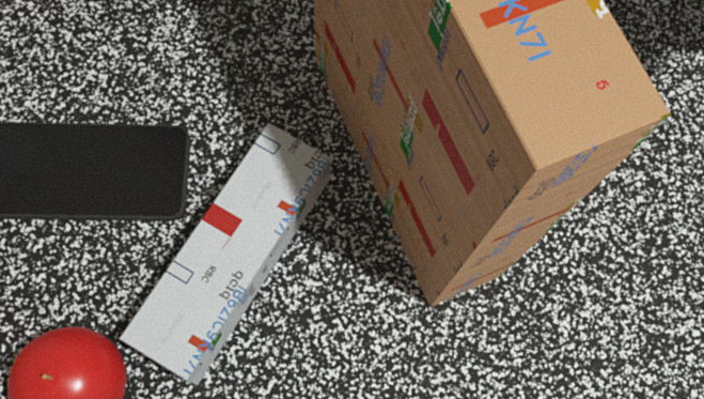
From the lens, the box near (478, 100) is about 28.1 centimeters away.
From the lens, the phone near (80, 171) is about 52.7 centimeters away.
From the lens, the spot at pixel (432, 49) is about 30.9 centimeters away.
From the lens, the spot at pixel (650, 72) is about 57.8 centimeters away.
From the lens, the spot at pixel (381, 167) is about 48.9 centimeters away.
From the lens, the spot at pixel (171, 135) is about 53.8 centimeters away.
As far as I can tell, the spot at pixel (446, 275) is 43.4 centimeters from the camera.
The range from the camera to the spot at pixel (312, 50) is 57.4 centimeters.
